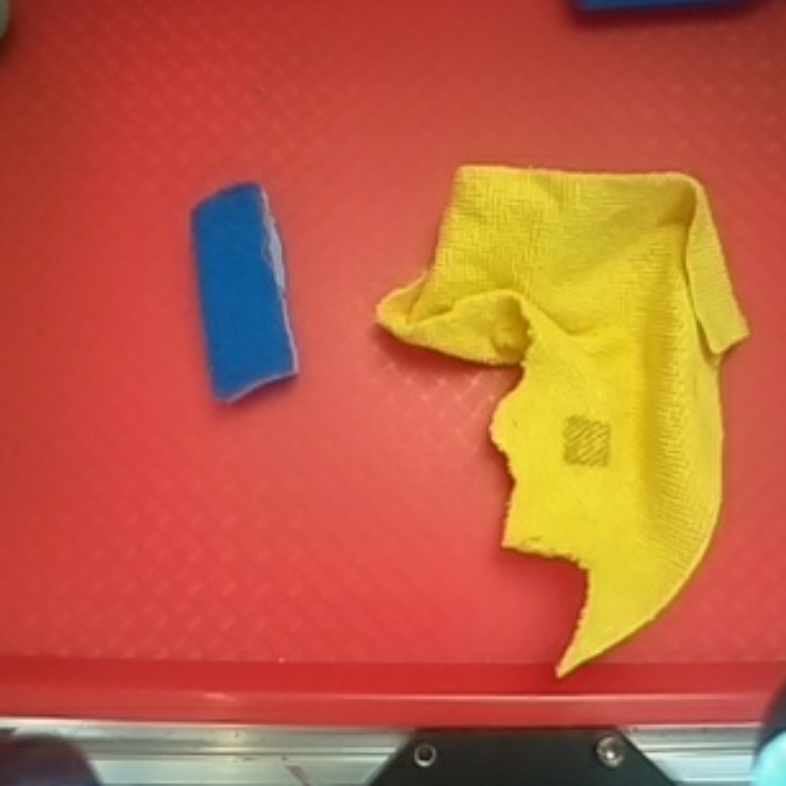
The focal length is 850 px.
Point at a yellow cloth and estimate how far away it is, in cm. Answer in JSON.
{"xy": [605, 375], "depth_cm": 28.2}
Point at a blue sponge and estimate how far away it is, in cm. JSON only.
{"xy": [244, 295], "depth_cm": 28.0}
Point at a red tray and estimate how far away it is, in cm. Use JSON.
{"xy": [439, 633], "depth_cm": 28.4}
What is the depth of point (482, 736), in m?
0.26
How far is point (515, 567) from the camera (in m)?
0.29
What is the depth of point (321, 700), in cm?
26.9
